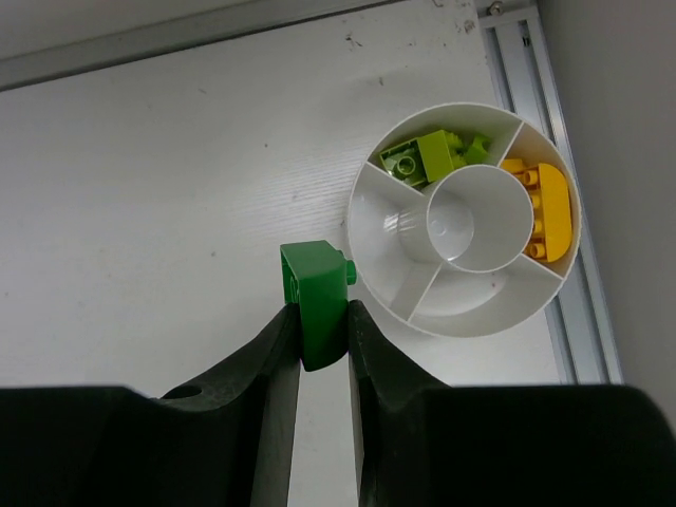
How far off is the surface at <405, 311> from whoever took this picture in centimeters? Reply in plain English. The surface at <405, 311> sits about 27 centimetres away.
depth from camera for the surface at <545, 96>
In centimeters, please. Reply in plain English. 37 centimetres from the camera.
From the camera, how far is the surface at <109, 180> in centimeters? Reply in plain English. I'd say 34 centimetres.
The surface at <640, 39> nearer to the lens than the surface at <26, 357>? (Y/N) Y
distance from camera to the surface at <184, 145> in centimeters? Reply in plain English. It's 35 centimetres away.
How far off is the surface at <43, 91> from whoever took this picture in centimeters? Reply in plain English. It's about 34 centimetres away.
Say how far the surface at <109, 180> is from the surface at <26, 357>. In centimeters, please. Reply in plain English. Best guess: 16 centimetres.
